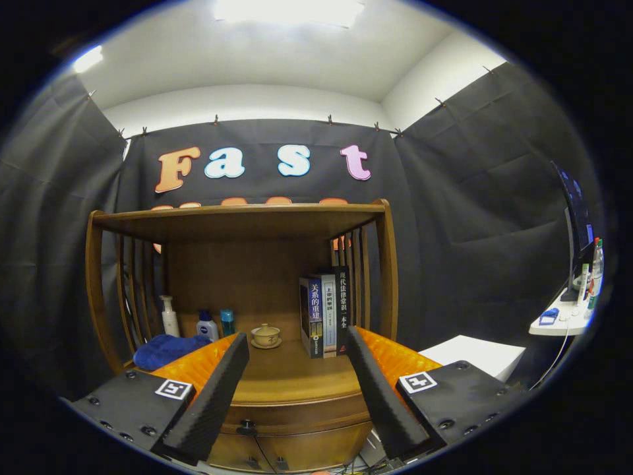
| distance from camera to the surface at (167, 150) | 95.3 cm. |
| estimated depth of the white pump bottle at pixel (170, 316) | 47.2 cm. |
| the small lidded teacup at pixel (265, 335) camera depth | 54.0 cm. |
